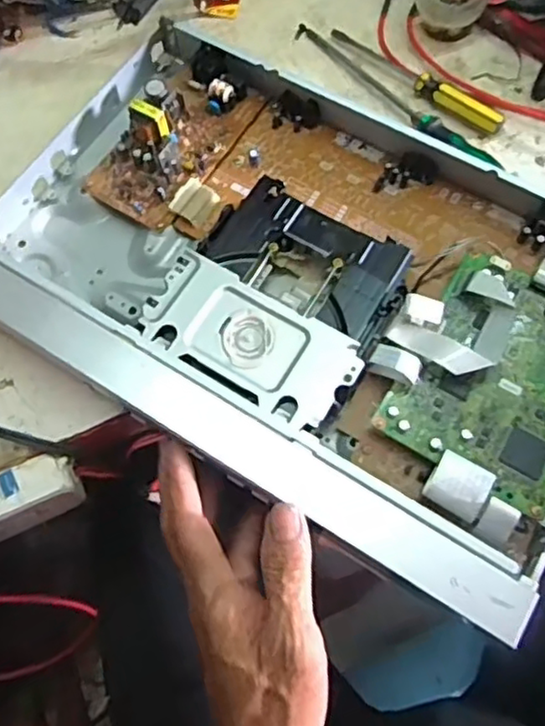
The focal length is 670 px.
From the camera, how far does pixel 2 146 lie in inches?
21.00

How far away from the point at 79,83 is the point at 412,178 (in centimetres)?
29.5

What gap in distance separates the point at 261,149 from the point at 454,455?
0.873 feet

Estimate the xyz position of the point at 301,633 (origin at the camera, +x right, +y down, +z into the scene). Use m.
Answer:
(0.014, 0.130, 0.336)

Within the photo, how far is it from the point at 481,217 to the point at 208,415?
0.247 meters

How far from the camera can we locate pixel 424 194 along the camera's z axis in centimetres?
48.1

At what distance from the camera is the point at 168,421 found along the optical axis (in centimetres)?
39.6

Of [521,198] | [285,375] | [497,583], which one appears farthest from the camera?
[521,198]

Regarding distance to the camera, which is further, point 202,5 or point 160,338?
point 202,5

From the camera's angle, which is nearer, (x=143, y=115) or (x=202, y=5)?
(x=143, y=115)

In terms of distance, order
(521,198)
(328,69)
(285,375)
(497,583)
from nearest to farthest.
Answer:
(497,583), (285,375), (521,198), (328,69)

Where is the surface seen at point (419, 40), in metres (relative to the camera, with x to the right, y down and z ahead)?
(0.128, -0.280, 0.555)

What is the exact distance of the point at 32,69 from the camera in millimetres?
560

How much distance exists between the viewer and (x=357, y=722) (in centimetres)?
53.8

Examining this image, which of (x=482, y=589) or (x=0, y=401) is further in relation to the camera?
(x=0, y=401)

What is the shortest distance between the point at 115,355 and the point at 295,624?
0.186 meters

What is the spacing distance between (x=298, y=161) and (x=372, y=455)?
0.227m

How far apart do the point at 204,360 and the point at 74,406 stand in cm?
10.2

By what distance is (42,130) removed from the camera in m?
0.539

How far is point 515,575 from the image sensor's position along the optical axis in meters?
0.359

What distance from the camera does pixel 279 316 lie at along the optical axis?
0.419 meters

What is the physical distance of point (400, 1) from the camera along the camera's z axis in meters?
0.562

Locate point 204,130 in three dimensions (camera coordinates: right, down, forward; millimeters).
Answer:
(-52, -179, 500)
